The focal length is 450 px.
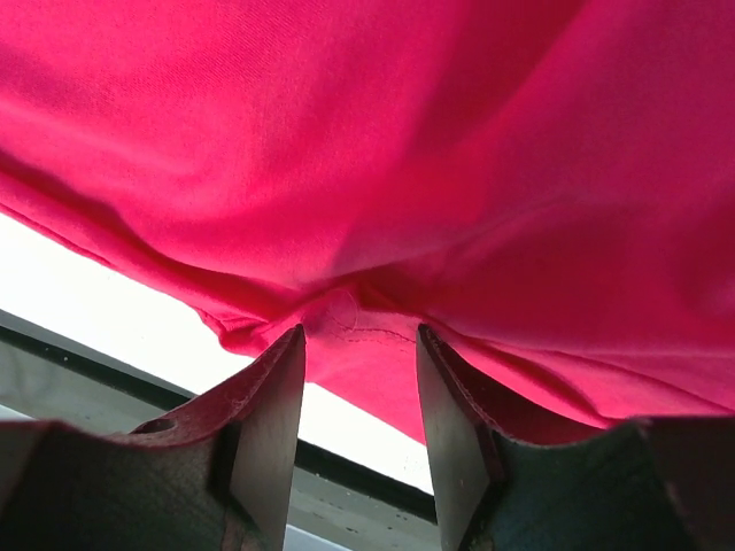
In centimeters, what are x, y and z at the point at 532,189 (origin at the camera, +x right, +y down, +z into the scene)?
(4.0, -2.1, 10.7)

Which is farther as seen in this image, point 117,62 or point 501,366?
point 501,366

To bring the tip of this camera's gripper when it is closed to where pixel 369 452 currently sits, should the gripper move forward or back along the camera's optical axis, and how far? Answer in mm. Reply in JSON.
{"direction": "forward", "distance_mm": 92}

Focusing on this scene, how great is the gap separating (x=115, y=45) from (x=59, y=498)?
11.5 cm

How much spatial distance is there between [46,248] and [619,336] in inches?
8.62

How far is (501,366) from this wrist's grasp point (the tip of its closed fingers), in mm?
48

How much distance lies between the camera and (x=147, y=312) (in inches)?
8.07

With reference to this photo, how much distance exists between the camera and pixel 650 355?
0.123m

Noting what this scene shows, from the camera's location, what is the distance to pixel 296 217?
0.432 feet

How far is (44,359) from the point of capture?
0.905 feet

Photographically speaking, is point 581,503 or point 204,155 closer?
point 581,503

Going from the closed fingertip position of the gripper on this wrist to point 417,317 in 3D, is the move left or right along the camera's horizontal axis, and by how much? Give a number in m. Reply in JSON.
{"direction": "right", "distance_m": 0.018}

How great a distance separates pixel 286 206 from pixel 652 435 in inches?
4.41

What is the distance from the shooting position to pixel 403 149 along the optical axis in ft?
0.367

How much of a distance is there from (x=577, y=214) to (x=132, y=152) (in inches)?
4.98

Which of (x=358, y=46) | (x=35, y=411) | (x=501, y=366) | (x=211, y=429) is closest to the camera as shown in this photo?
(x=211, y=429)

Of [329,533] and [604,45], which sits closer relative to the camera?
[604,45]

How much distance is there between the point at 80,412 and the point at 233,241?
10.15 inches

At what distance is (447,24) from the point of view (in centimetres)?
9.0

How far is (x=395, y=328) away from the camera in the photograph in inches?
5.95

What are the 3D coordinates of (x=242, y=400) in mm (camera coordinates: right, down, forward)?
(-24, 25, 89)

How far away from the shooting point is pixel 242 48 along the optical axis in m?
0.104

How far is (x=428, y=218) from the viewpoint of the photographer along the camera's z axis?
0.119 meters

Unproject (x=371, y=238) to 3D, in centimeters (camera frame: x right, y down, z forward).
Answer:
(0.2, -1.1, 12.8)

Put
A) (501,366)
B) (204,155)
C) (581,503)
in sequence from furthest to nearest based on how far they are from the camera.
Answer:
(501,366), (204,155), (581,503)

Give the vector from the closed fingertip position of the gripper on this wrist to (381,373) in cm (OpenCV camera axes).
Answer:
(0.8, 1.7, 2.8)
